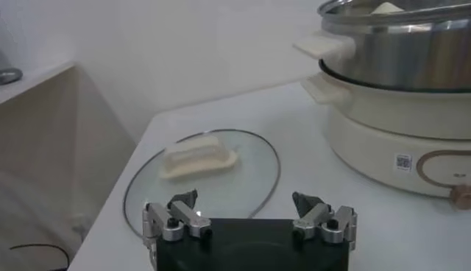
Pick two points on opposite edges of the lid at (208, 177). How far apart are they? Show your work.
Real span ~ 28.6 cm
Edge pixels: (126, 191), (280, 166)
Span in pixels = sqrt((280 - 126)**2 + (191 - 166)**2) = 156 px
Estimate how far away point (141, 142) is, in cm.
60.3
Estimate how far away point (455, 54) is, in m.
0.203
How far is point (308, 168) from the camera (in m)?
0.391
